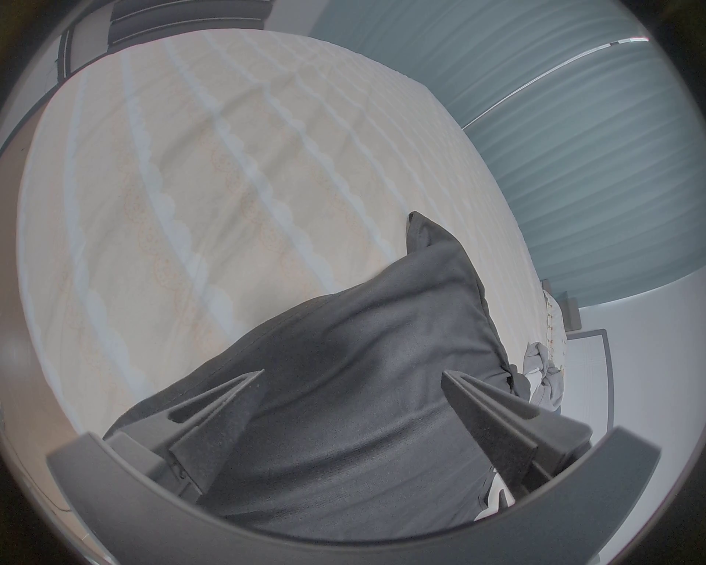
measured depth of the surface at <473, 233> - 340mm
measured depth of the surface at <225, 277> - 109mm
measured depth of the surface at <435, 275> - 210mm
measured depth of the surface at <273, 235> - 133mm
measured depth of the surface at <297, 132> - 167mm
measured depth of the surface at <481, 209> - 432mm
